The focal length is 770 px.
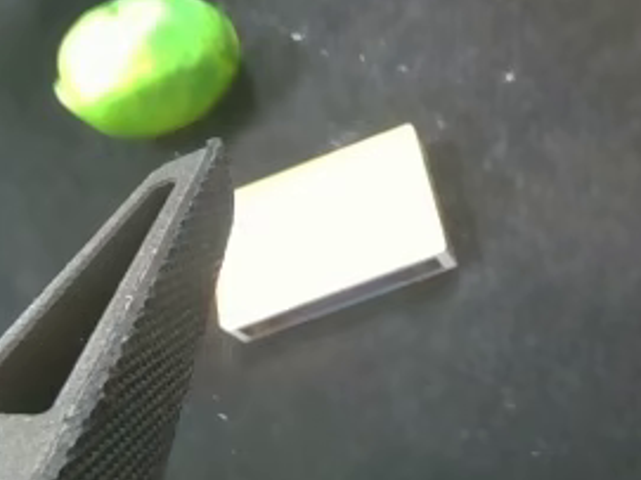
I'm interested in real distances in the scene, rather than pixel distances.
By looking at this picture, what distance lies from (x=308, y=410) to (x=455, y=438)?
6.0 cm

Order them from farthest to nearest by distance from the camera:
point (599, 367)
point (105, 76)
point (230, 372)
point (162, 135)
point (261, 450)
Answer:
1. point (162, 135)
2. point (105, 76)
3. point (230, 372)
4. point (261, 450)
5. point (599, 367)

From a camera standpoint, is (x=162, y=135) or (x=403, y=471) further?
(x=162, y=135)

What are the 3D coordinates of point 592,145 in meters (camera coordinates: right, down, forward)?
(0.112, -0.039, 0.302)

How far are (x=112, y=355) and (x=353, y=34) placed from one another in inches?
12.41

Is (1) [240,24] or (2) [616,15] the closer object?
(2) [616,15]

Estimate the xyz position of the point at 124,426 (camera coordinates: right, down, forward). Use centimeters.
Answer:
(-2.1, 2.1, 9.2)

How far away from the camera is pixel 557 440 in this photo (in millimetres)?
261

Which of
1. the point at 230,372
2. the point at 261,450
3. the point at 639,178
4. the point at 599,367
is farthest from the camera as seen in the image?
the point at 230,372

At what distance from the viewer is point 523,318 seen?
0.285 m

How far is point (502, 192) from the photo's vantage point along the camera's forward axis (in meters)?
0.311

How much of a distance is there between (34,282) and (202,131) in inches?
4.19

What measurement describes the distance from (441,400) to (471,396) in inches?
0.47

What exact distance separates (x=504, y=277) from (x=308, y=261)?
7.9 centimetres

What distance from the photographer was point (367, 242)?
30.7 centimetres

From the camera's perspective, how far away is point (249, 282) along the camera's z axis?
12.76 inches

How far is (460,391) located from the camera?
0.931 feet

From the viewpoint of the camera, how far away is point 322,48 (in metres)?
0.386

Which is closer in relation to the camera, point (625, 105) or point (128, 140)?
point (625, 105)

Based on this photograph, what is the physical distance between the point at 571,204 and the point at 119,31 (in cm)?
21.3

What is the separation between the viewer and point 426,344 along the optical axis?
11.69 inches

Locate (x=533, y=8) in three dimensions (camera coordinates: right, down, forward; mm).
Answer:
(99, -108, 343)

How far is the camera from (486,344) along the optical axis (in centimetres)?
28.7
